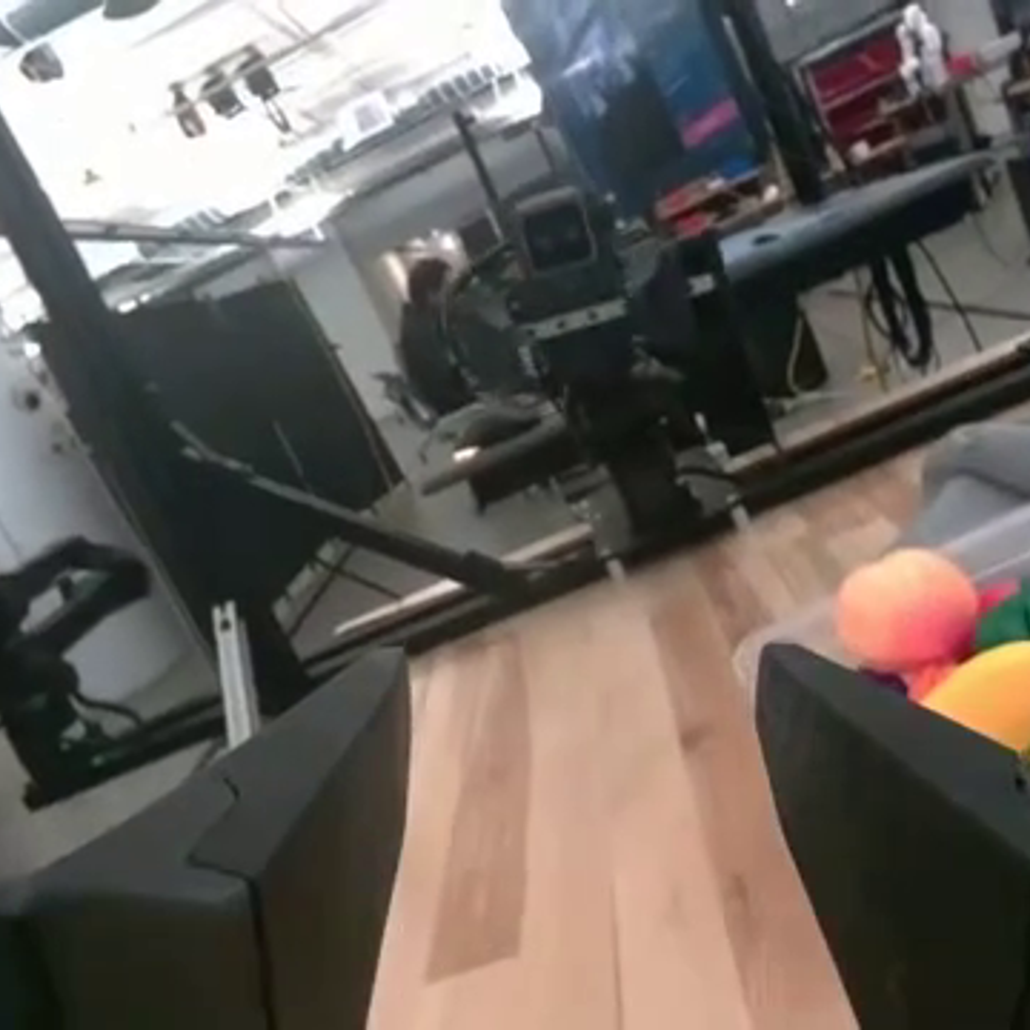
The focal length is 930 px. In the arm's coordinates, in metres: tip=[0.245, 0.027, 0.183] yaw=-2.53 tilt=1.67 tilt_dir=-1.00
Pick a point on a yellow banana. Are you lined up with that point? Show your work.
Yellow banana: at (1025, 696)
Spot straight below the gripper: below the image
Offset right in the image ~ 0.114 m
Offset up in the image ~ 0.169 m
Image right, in the arm's axes = (cos(yaw), sin(yaw)) = (cos(-2.53), sin(-2.53)) = (-0.819, -0.574)
Image up, in the arm's axes = (-sin(yaw), cos(yaw)) = (0.574, -0.819)
Move = offset right * image right + offset up * image up = 0.114 * (-0.819, -0.574) + 0.169 * (0.574, -0.819) = (0.004, -0.204) m
Target = tip + move = (0.245, 0.027) + (0.004, -0.204) = (0.249, -0.177) m
Distance to move = sqrt(0.004**2 + (-0.204)**2) = 0.204 m
Lined up (within 0.02 m)? 0.204 >= 0.02, so no
